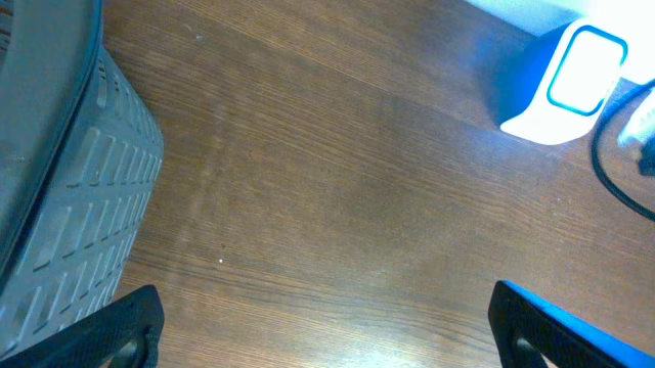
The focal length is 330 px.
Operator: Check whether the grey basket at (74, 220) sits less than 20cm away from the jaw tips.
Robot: yes
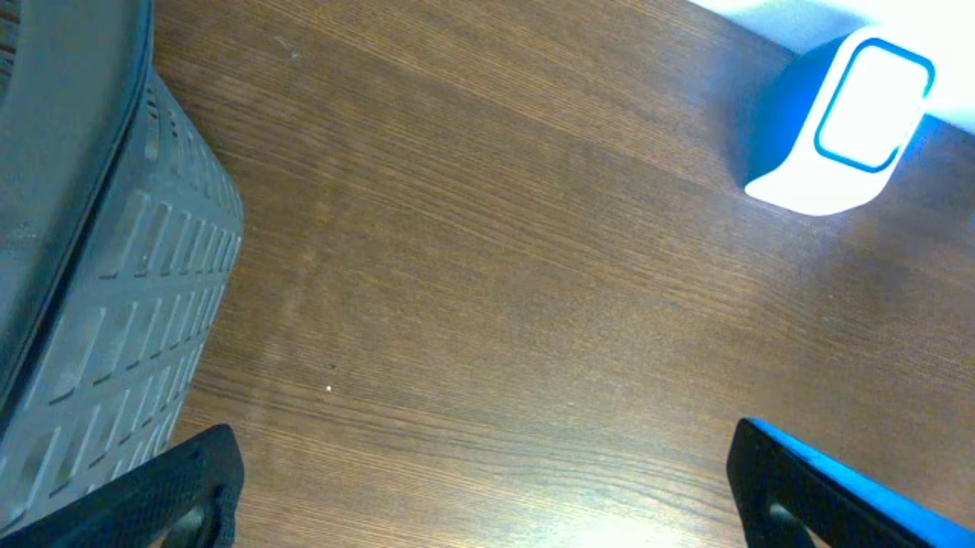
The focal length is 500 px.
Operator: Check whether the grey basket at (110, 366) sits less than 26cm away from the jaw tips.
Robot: yes
